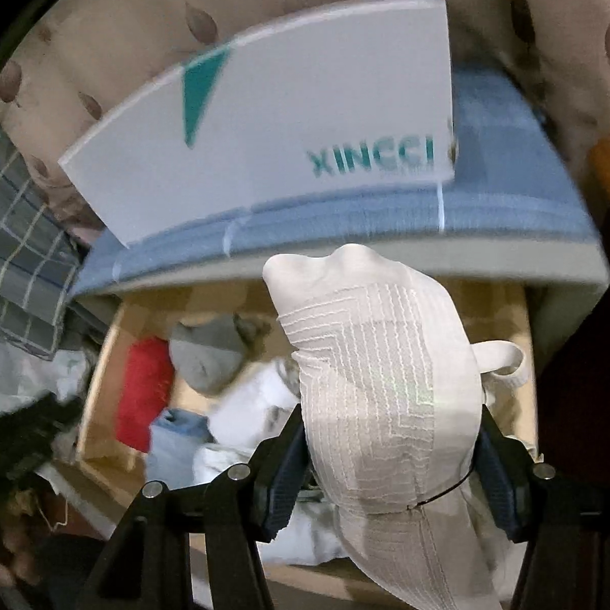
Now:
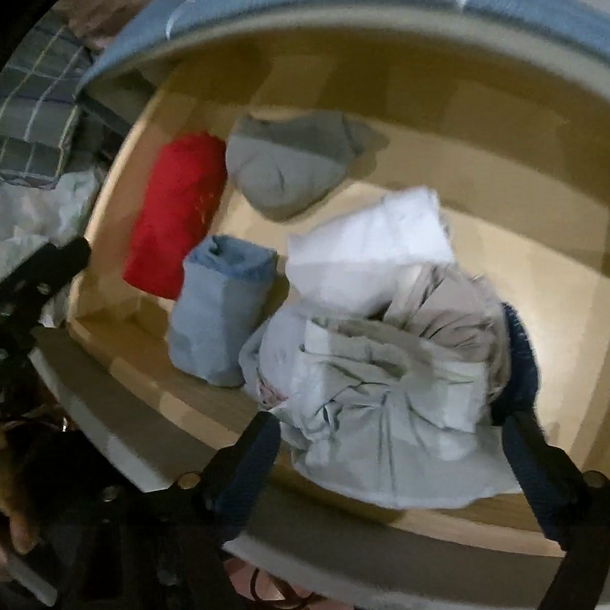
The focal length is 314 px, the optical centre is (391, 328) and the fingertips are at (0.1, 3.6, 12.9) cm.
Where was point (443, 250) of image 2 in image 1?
[288, 398]
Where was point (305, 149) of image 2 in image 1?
[213, 346]
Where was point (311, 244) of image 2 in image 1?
[221, 408]
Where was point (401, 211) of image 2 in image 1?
[261, 380]
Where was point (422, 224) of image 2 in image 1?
[273, 385]
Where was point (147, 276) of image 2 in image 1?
[130, 437]
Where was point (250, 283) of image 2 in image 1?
[191, 437]
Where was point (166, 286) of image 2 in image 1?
[142, 442]
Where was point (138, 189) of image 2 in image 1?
[118, 378]
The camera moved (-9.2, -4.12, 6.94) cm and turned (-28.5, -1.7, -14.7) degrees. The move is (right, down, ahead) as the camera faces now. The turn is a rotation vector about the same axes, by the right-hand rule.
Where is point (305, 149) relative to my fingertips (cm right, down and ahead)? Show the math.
In image 1: (213, 346)
Lens distortion: too large to triangulate
Depth ≈ 17.0 cm
Right of the camera ≈ -5.5 cm
Down from the camera ≈ -11.4 cm
From the fingertips = (right, down, depth) − fingertips = (-5.5, -11.4, 17.0) − (0.1, 3.6, 12.9) = (-5.6, -15.0, 4.1) cm
Between the fingers? no
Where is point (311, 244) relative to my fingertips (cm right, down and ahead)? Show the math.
In image 1: (221, 408)
Lens distortion: too large to triangulate
Depth ≈ 15.7 cm
Right of the camera ≈ -4.2 cm
Down from the camera ≈ -4.4 cm
From the fingertips = (right, down, depth) − fingertips = (-4.2, -4.4, 15.7) − (0.1, 3.6, 12.9) = (-4.3, -8.0, 2.8) cm
Between the fingers? no
